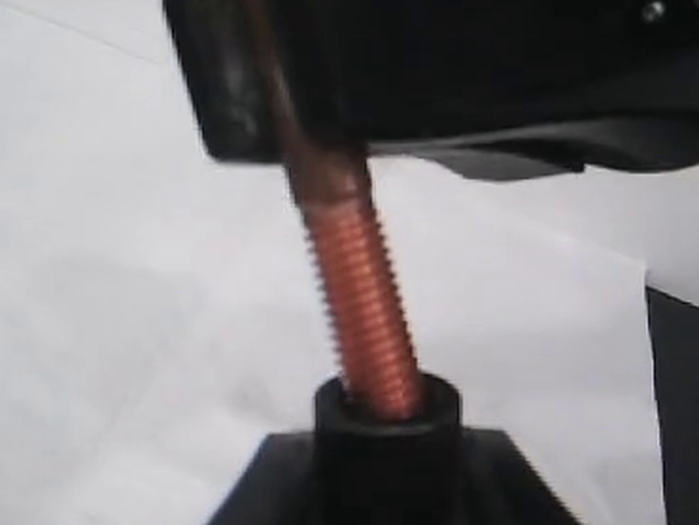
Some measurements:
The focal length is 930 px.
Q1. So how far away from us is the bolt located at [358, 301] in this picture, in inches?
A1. 4.1 in

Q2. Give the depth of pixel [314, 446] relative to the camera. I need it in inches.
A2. 4.3 in

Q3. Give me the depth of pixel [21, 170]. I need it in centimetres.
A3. 59.9 cm

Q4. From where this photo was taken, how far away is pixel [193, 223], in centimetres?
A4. 61.0 cm

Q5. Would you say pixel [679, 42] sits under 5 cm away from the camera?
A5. no

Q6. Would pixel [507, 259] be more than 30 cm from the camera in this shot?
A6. yes

